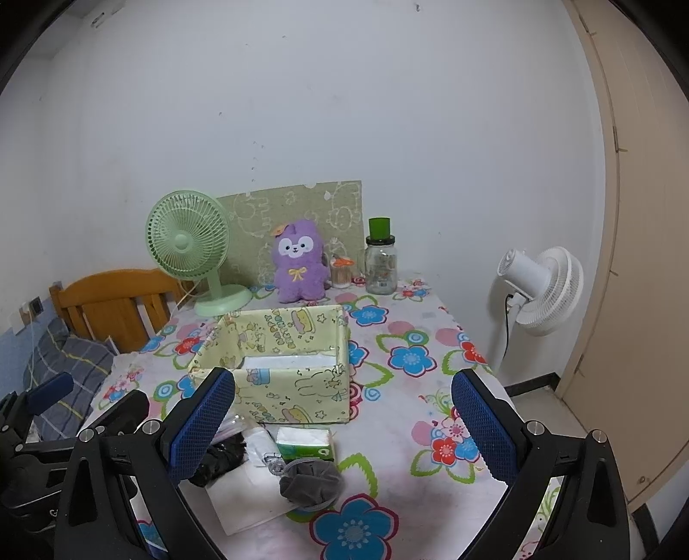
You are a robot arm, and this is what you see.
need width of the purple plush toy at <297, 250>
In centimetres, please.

Something like 12 cm.

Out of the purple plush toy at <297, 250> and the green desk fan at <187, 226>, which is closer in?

the green desk fan

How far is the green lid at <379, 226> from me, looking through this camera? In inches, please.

Approximately 24 in.

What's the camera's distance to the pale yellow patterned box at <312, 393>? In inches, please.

Approximately 11 in.

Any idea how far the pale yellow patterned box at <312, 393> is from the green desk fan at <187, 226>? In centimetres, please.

roughly 45 cm

